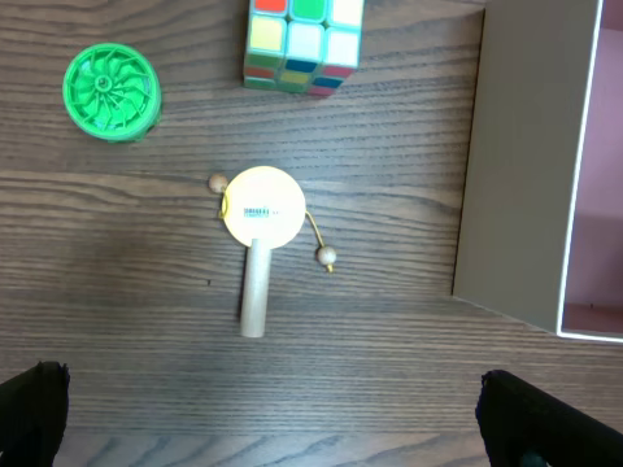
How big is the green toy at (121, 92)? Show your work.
Physical size ≈ 5.2 cm
Edges: (62, 92), (160, 92)
Size in pixels = 160 - 62 = 98 px
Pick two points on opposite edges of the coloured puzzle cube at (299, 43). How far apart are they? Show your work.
Physical size ≈ 5.4 cm
Edges: (249, 39), (358, 49)
Size in pixels = √((358 - 249)² + (49 - 39)²) = 109 px
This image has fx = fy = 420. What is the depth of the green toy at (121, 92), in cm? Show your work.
Distance = focal length · physical size / size in pixels = 420 · 5.2 / 98 = 22.3 cm
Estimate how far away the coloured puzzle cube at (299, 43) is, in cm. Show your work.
Distance = focal length · physical size / size in pixels = 420 · 5.4 / 109 = 20.8 cm
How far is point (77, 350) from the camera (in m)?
0.256
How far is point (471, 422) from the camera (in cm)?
28.6
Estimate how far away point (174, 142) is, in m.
0.256
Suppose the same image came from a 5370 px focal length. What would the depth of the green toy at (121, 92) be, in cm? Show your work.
Distance = focal length · physical size / size in pixels = 5370 · 5.2 / 98 = 284.9 cm
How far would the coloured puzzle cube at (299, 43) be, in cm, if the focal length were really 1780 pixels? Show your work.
Distance = focal length · physical size / size in pixels = 1780 · 5.4 / 109 = 88.2 cm
